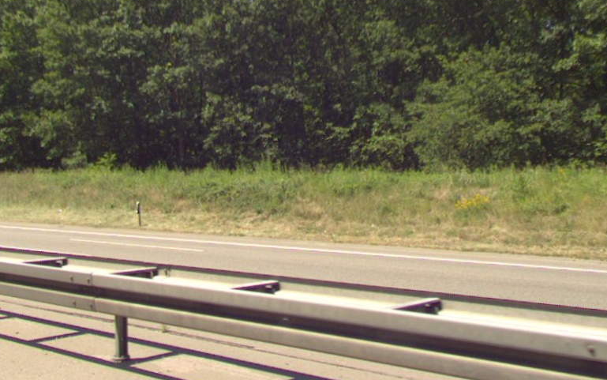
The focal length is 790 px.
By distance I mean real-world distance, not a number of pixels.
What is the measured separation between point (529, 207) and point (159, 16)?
38.1 m

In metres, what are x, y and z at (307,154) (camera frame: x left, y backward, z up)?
(-0.18, -53.96, 2.36)

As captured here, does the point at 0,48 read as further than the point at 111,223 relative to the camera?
Yes

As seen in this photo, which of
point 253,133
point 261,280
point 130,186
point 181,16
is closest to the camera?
point 261,280

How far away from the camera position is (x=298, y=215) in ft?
104

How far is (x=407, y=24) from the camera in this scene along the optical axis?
4412 cm

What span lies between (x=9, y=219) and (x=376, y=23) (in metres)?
23.7

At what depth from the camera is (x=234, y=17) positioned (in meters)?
48.0

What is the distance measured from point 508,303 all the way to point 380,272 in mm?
5026

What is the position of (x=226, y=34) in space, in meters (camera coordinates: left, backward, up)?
(5.88, -58.68, 11.38)

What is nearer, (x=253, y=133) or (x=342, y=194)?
(x=342, y=194)

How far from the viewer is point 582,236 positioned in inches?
968

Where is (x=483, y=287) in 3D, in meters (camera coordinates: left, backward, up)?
(-3.09, -13.89, -1.64)

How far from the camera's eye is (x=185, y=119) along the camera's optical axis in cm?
5330

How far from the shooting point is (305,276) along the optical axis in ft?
49.8

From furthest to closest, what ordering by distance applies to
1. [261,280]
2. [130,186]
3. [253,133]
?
[253,133] → [130,186] → [261,280]

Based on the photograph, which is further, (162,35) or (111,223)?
(162,35)

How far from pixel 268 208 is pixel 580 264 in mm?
13977

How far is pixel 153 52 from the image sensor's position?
54261 mm

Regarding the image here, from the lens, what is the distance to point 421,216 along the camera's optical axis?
28906 millimetres

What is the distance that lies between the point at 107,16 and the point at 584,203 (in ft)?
138

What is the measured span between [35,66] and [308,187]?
43982 millimetres

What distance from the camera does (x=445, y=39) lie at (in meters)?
46.9
